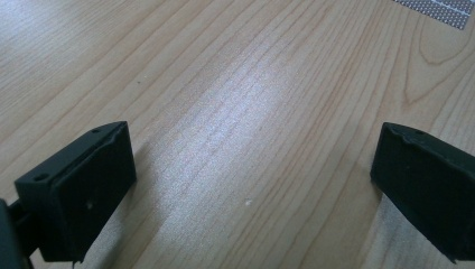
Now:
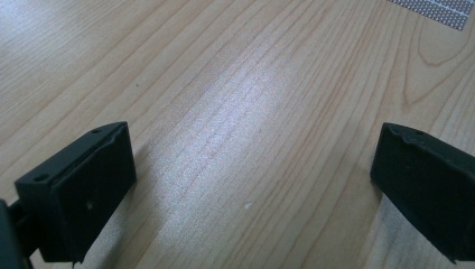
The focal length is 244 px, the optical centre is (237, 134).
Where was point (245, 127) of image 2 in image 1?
[246, 124]
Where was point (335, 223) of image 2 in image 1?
[335, 220]
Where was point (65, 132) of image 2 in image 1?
[67, 129]
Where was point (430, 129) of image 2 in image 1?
[431, 128]
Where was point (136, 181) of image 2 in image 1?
[136, 180]
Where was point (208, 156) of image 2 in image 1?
[209, 153]
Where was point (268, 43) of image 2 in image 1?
[269, 41]
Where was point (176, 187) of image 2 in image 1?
[177, 184]
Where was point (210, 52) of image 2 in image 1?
[211, 49]
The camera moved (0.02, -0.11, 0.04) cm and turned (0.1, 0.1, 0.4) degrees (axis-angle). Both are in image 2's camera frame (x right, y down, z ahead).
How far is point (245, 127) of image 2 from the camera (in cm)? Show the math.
Same point in image 1: (246, 124)
Lens distortion: small
With the camera's turn undone = (246, 124) rotated by (-0.1, -0.1, -0.4) degrees = (246, 124)
Disparity in y = 124 − 127 = -3 px, too small to triangulate
Estimated depth ≈ 10.4 cm
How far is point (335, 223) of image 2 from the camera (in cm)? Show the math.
Same point in image 1: (335, 220)
Lens distortion: small
With the camera's turn undone = (335, 220) rotated by (-0.1, -0.1, -0.4) degrees = (335, 220)
Disparity in y = 220 − 223 = -3 px, too small to triangulate
Estimated depth ≈ 9.0 cm
